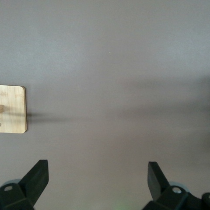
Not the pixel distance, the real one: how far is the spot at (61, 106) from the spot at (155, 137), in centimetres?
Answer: roughly 34.6 centimetres
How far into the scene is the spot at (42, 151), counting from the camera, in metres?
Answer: It's 0.605 metres away.
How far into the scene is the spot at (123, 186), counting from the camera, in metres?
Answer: Its depth is about 0.641 metres.
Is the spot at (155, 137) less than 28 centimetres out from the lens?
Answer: nope
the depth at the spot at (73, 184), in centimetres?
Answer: The depth is 63.4 centimetres.
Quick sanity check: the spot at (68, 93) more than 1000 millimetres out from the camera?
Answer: nope
